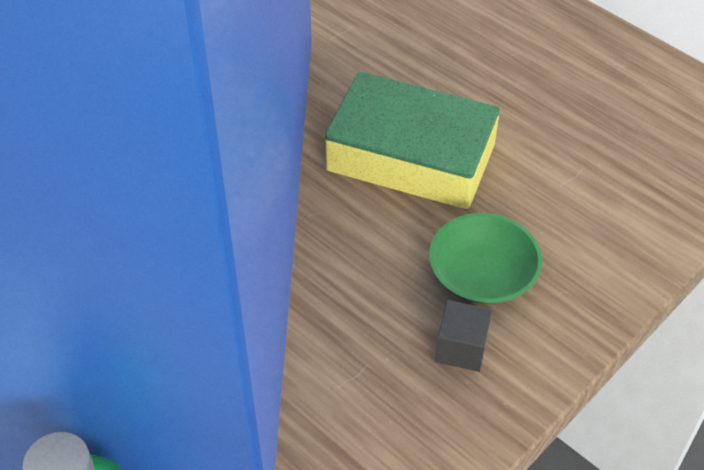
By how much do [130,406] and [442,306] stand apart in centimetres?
27.6

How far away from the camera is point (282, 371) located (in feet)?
2.33

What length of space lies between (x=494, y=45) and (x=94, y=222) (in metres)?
0.56

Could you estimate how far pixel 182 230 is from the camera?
42.6 cm

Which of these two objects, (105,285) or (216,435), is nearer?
(105,285)

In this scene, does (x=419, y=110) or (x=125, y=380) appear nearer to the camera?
(x=125, y=380)

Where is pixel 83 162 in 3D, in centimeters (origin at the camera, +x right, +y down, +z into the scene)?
(-9.8, -2.6, 39.7)

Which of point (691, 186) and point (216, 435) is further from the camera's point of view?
point (691, 186)

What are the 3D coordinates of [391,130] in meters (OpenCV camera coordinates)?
(0.029, -0.077, 0.798)

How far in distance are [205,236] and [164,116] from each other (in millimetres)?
67

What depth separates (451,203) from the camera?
802mm

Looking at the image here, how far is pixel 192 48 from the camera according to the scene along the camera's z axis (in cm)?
35.5

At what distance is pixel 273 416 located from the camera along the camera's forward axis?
25.56 inches

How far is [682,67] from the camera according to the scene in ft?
2.95

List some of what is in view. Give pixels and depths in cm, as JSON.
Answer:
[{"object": "sponge", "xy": [411, 139], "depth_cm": 79.3}]

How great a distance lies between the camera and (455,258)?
769mm

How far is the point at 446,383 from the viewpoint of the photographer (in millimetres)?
710

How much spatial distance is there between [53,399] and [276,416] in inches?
6.96
